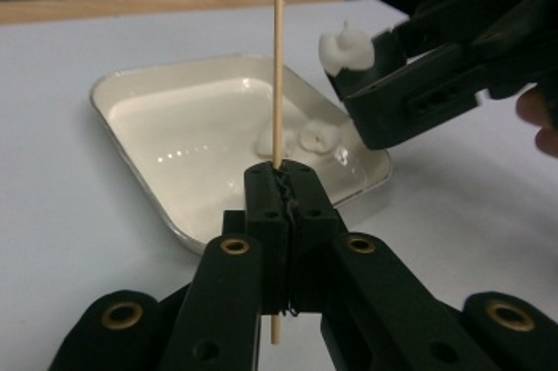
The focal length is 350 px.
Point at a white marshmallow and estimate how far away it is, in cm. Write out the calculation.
Location: (346, 48)
Opposite edges: (321, 62), (369, 38)
Span in the image = √((369 - 321)² + (62 - 38)²) = 54 px
Actual span ≈ 2.7 cm
Depth = focal length × actual span / span in the image = 350 × 2.7 / 54 = 17.5 cm
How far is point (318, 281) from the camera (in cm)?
7.3
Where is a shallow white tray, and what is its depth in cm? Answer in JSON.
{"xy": [185, 112], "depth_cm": 23.7}
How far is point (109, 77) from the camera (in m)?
0.22
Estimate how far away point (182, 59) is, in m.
0.29
